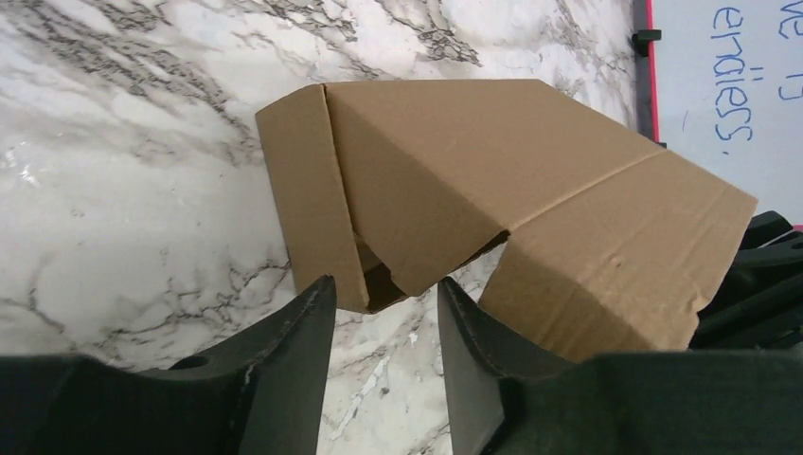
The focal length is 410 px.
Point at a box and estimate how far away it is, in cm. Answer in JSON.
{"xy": [427, 170], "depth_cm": 13.6}
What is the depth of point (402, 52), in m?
0.26
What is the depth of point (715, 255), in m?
0.14
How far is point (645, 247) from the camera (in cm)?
13.2
